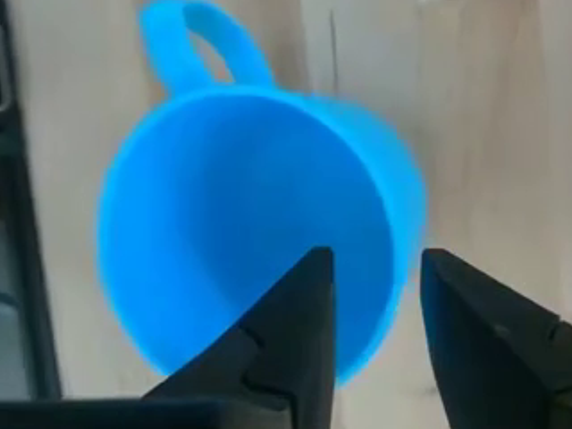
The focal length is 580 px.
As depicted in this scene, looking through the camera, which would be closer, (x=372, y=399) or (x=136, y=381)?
(x=372, y=399)

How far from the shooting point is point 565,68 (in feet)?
0.65

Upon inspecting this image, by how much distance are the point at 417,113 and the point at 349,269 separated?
6.7 cm

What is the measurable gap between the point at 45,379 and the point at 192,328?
15.6cm

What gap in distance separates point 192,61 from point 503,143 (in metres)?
0.12

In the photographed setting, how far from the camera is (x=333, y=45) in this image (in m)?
0.23

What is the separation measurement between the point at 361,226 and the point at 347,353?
0.285ft

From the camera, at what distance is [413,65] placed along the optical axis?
216 millimetres

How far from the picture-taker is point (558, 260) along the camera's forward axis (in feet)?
0.69

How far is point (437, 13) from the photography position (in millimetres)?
210

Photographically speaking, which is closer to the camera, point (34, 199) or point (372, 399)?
point (372, 399)

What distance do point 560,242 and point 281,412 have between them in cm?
19.0

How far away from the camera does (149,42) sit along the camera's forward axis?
0.546ft

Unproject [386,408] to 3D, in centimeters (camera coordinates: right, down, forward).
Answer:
(4.2, 8.0, 24.4)

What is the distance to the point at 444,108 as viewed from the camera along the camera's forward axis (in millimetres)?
215

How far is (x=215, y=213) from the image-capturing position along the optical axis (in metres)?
0.21

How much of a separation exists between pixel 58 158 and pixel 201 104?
148mm

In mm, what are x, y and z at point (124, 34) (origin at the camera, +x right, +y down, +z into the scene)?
(-70, -78, 255)

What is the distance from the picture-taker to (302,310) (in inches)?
3.11

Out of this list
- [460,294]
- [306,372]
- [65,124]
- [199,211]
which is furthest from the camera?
[65,124]

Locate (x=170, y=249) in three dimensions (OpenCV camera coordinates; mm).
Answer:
(-36, 11, 189)

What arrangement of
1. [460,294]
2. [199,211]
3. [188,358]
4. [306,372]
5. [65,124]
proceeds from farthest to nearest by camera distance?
[65,124] > [199,211] > [188,358] > [460,294] > [306,372]
